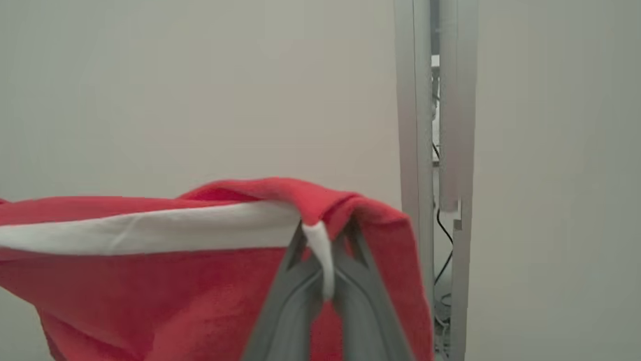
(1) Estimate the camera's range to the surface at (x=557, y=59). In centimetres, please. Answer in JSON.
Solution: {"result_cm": 30.0}
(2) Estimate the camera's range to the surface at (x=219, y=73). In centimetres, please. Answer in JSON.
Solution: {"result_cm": 40.3}
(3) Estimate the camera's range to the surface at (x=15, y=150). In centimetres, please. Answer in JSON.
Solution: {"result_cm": 53.8}
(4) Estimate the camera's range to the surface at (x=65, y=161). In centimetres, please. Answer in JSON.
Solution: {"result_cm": 51.9}
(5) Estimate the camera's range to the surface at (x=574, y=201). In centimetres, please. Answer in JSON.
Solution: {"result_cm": 33.5}
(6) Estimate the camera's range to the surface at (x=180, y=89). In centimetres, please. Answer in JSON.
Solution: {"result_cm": 42.4}
